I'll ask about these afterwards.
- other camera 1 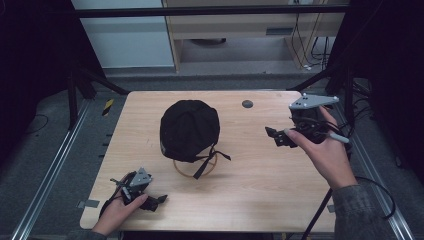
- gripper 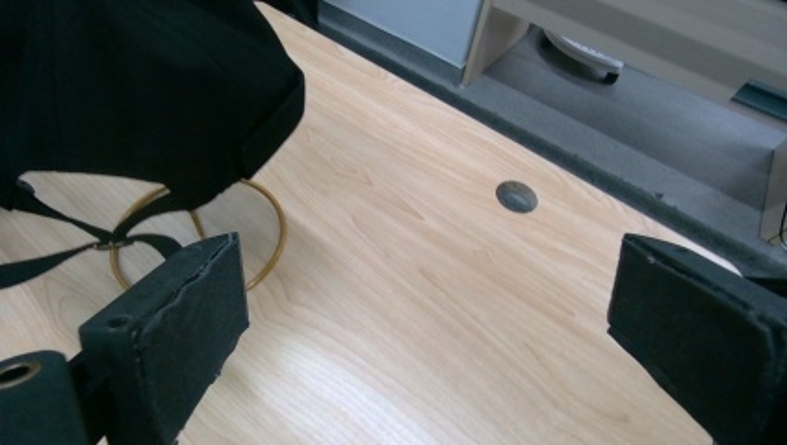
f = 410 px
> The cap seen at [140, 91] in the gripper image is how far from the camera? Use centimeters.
19.3cm.
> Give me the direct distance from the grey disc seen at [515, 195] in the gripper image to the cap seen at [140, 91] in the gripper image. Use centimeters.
39.1cm.
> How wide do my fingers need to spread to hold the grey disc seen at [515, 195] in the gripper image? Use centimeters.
5.1cm.
